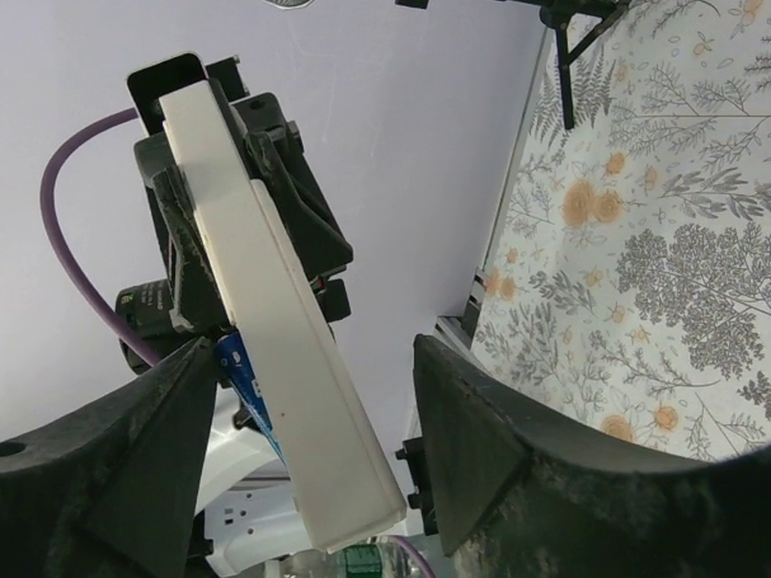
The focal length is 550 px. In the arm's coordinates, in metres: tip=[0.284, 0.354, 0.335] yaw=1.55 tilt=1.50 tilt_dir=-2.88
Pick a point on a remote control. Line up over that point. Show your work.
Remote control: at (267, 318)
Spot straight below the gripper: (314, 346)
Error right in the image: about 0.008 m (measured parallel to the ground, though from here the point appears left of the landing spot)
Error up in the image: about 0.005 m
Image right, in the arm's axes = (cos(yaw), sin(yaw)) = (cos(1.55), sin(1.55)) = (0.021, 1.000)
Image up, in the arm's axes = (-sin(yaw), cos(yaw)) = (-1.000, 0.021)
Move = error right * image right + error up * image up = 0.008 * (0.021, 1.000) + 0.005 * (-1.000, 0.021) = (-0.005, 0.008) m
Goal = tip + move = (0.284, 0.354) + (-0.005, 0.008) = (0.279, 0.362) m
Distance to move = sqrt((-0.005)^2 + 0.008^2) = 0.009 m
Lined up before moving (within 0.02 m)? 0.009 < 0.02, so yes
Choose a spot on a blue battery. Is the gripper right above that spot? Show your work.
Blue battery: at (240, 377)
Spot straight below the gripper: (314, 346)
Error right in the image: about -0.007 m
Error up in the image: about -0.007 m
Image right, in the arm's axes = (cos(yaw), sin(yaw)) = (cos(1.55), sin(1.55)) = (0.021, 1.000)
Image up, in the arm's axes = (-sin(yaw), cos(yaw)) = (-1.000, 0.021)
Move = error right * image right + error up * image up = -0.007 * (0.021, 1.000) + (-0.007) * (-1.000, 0.021) = (0.007, -0.007) m
Goal = tip + move = (0.284, 0.354) + (0.007, -0.007) = (0.291, 0.347) m
Distance to move = sqrt(0.007^2 + (-0.007)^2) = 0.010 m
Lined up (within 0.02 m)? 0.010 < 0.02, so yes
